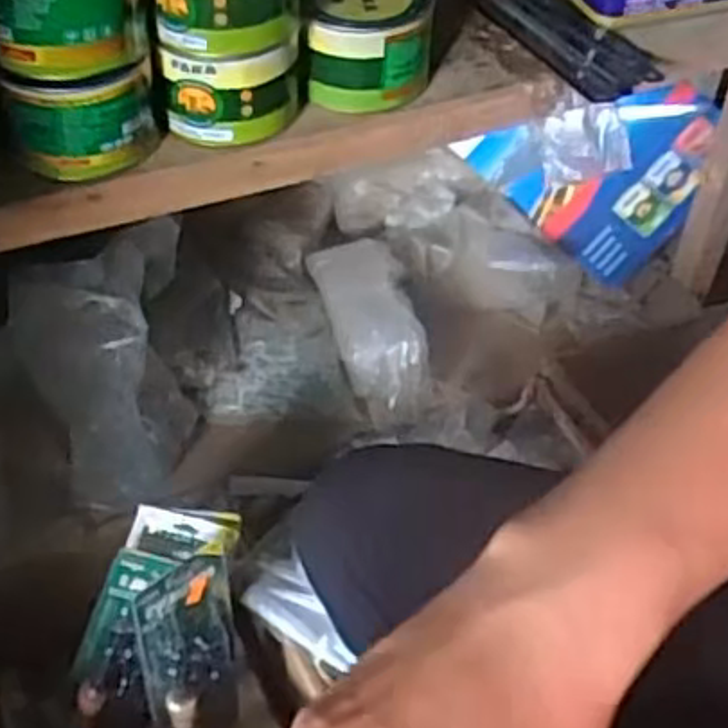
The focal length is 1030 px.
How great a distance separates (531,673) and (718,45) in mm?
704

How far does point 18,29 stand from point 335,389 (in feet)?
1.647

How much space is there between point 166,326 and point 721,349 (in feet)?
2.184

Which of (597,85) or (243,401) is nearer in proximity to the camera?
(597,85)

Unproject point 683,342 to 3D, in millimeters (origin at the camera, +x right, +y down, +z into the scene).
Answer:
(326, -25, 1091)

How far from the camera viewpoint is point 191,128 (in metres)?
0.696

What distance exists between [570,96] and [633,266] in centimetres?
35.0

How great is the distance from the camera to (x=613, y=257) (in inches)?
42.84

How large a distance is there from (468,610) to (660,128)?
2.780 feet

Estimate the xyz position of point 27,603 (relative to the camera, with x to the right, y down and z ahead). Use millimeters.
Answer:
(-297, 209, 913)

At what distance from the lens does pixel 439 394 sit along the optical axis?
39.29 inches

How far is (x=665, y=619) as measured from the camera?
30.4 cm

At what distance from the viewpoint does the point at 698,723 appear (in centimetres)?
46.8

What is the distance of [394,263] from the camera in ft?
3.397

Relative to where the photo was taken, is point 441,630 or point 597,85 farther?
point 597,85

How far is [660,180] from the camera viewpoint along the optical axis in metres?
1.074

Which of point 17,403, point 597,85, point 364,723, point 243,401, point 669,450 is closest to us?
point 364,723

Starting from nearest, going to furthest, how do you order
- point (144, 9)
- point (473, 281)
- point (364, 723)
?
point (364, 723)
point (144, 9)
point (473, 281)

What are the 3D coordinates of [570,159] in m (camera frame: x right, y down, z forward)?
(0.159, -0.159, 0.797)

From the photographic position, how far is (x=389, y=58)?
70.6cm

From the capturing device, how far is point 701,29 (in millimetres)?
839

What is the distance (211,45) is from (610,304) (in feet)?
1.956

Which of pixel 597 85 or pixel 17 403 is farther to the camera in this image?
pixel 17 403
